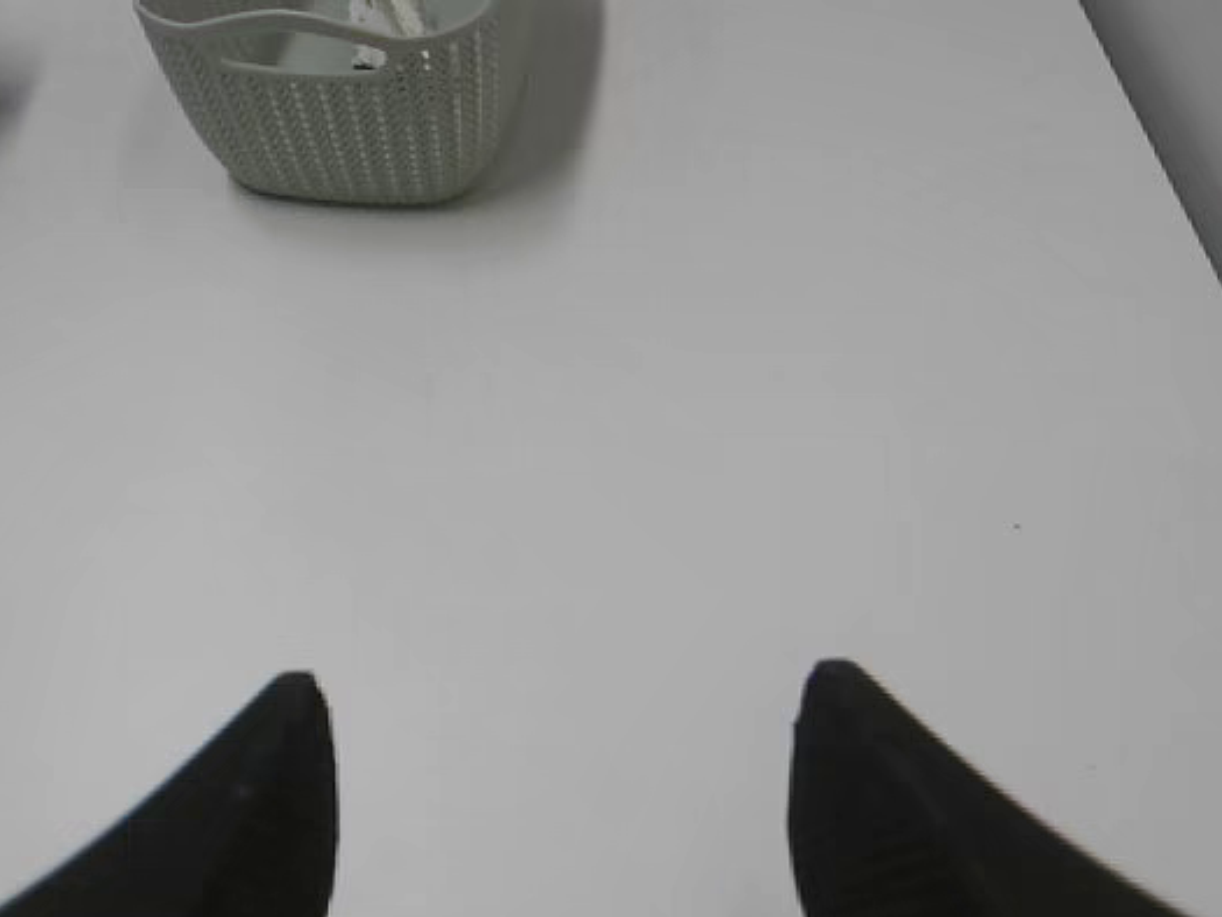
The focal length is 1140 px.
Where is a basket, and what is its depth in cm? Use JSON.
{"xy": [345, 105], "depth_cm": 44.3}
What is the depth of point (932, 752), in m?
0.098
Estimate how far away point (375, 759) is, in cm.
35.1
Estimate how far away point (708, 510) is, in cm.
40.2
